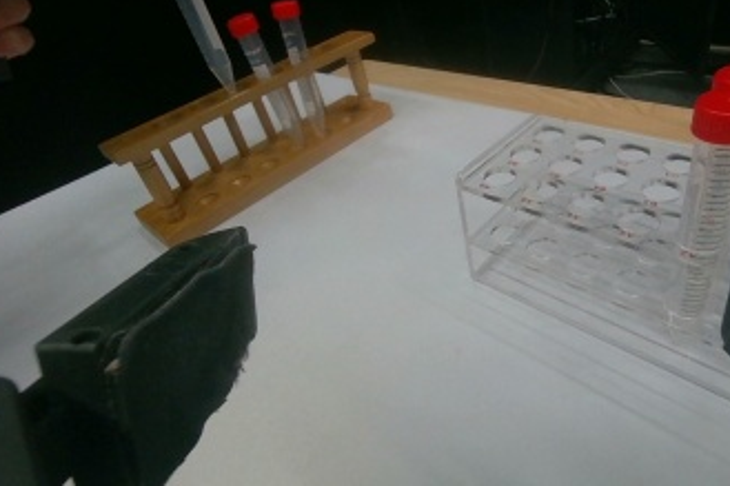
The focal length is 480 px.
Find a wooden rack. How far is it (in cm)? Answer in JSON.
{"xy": [189, 207], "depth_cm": 38.4}
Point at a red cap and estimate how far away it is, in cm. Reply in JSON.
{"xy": [728, 120], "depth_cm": 15.0}
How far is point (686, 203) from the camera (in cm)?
18.1
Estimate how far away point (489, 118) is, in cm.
45.2
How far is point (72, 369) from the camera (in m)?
0.055
